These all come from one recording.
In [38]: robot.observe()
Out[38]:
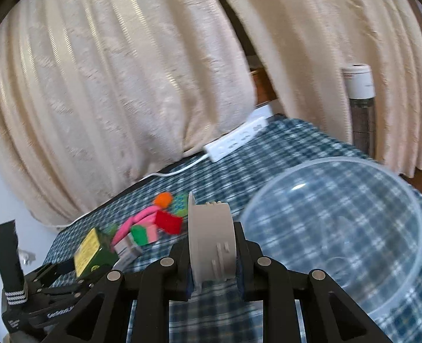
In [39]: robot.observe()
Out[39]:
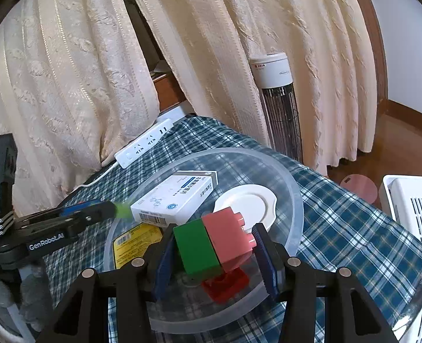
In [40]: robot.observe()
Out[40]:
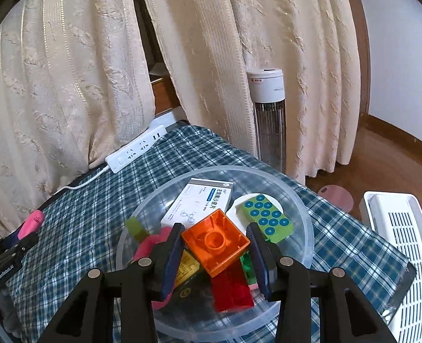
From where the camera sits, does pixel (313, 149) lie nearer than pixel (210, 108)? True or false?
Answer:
False
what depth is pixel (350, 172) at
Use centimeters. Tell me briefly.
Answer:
Roughly 110.0 centimetres from the viewpoint.
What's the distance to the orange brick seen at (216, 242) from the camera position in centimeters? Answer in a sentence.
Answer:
It's roughly 10.3 centimetres from the lens.
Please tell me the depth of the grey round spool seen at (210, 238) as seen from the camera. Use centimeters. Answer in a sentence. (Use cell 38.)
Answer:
Its depth is about 9.0 centimetres.
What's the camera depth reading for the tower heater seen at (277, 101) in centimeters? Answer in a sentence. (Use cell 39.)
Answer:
The depth is 49.9 centimetres.
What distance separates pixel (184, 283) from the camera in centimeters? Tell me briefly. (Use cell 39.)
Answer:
14.5 centimetres.
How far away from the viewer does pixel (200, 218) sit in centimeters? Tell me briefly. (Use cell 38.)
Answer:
9.8 centimetres.
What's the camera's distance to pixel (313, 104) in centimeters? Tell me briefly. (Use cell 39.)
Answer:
Approximately 62.0 centimetres.
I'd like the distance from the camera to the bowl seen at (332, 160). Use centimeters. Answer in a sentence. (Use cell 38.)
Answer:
It's roughly 22.3 centimetres from the lens.
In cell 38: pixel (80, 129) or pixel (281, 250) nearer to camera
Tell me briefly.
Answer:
Should be pixel (281, 250).
